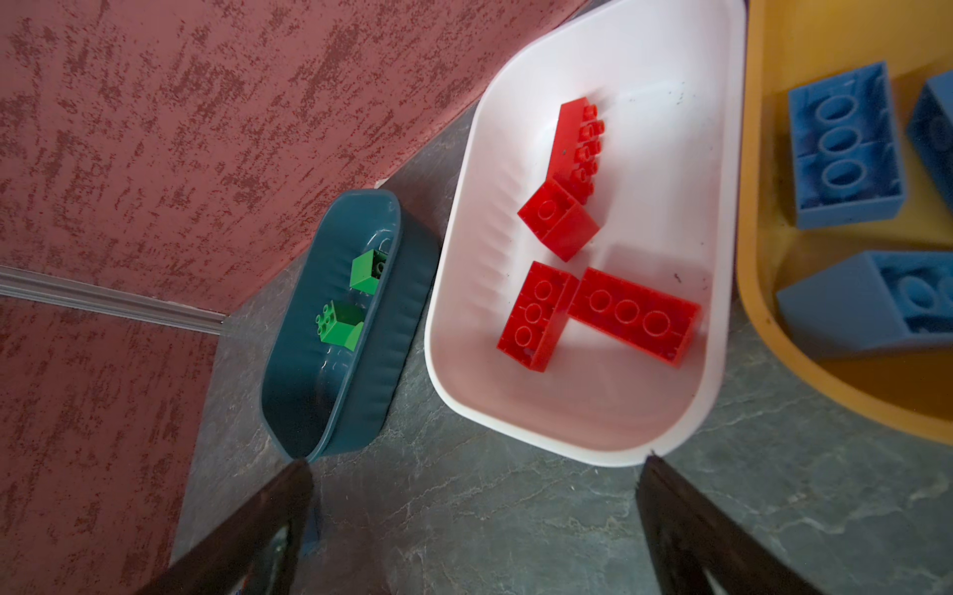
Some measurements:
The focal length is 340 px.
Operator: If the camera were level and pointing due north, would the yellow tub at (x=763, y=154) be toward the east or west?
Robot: East.
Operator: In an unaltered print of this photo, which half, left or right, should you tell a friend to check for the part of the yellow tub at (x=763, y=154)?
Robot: Right.
